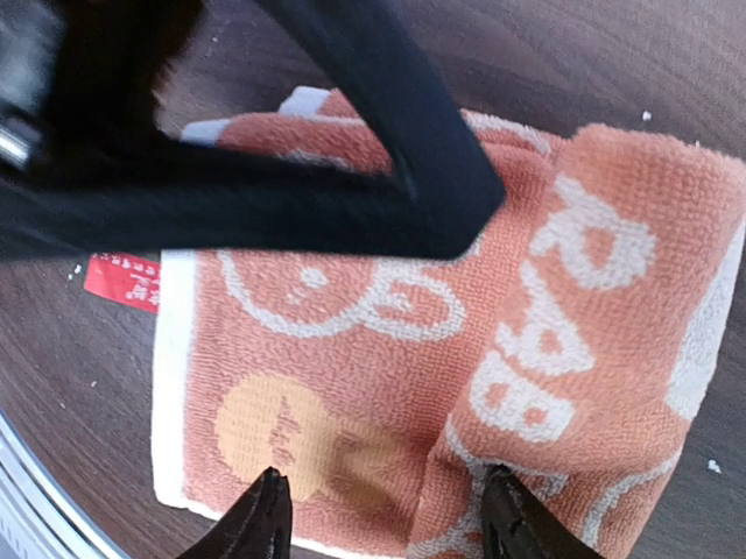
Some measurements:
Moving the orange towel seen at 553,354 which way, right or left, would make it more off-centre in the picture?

Right.

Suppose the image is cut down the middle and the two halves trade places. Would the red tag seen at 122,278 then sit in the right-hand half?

Yes.

